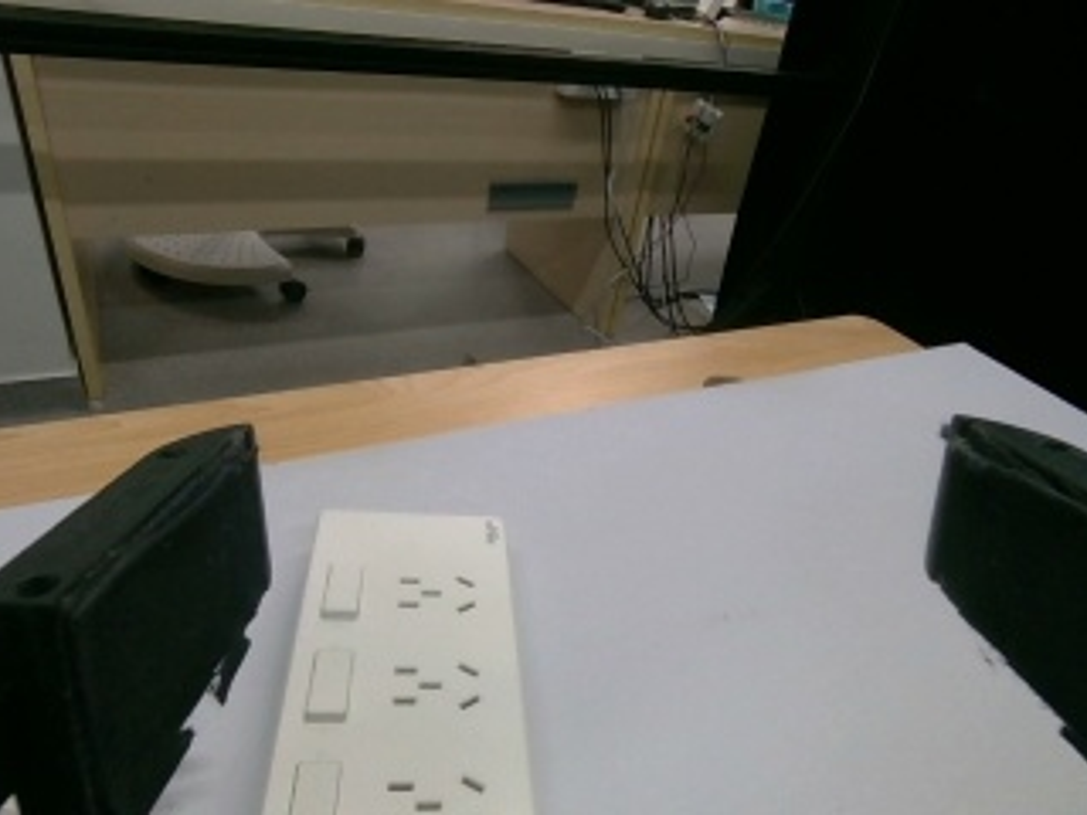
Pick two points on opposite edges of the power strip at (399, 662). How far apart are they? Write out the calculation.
Real size ~ 8.2 cm
Endpoints: (293, 662), (518, 662)
Size in pixels = 518 - 293 = 225 px
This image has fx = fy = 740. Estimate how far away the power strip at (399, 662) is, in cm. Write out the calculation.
Depth = focal length * real size / size in pixels = 740 * 8.2 / 225 = 27.0 cm
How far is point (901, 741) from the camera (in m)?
0.30
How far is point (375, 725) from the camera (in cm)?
24.9
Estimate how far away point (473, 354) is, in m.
1.76
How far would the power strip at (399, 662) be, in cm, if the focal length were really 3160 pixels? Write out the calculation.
Depth = focal length * real size / size in pixels = 3160 * 8.2 / 225 = 115.2 cm
